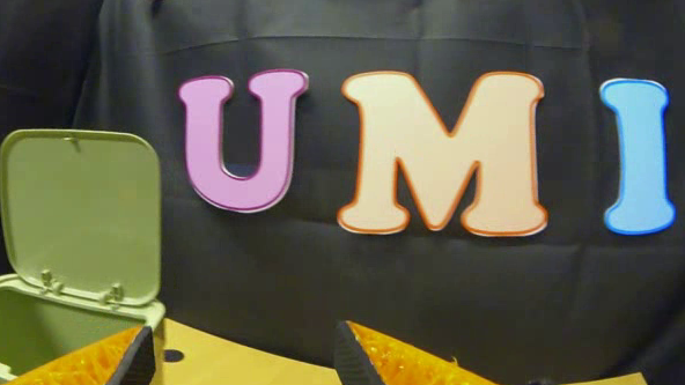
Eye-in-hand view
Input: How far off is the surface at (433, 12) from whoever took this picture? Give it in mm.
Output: 636
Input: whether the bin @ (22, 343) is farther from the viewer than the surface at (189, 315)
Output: No
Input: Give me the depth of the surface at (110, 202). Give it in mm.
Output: 311
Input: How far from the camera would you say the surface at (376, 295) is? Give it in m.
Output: 0.662
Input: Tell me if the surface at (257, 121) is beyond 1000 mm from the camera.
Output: No
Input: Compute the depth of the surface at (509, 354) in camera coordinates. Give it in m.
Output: 0.587
